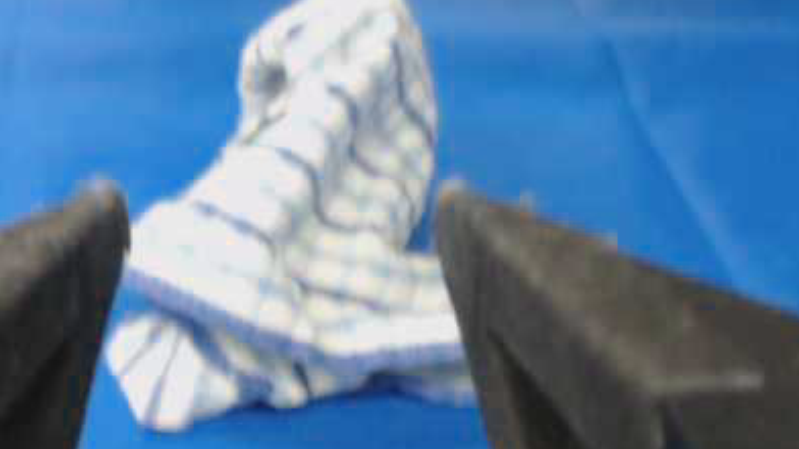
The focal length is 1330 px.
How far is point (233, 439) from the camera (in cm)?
41.8
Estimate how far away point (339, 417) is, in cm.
42.7
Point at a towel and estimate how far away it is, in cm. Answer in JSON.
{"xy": [276, 274], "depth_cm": 40.1}
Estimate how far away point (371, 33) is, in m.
0.439
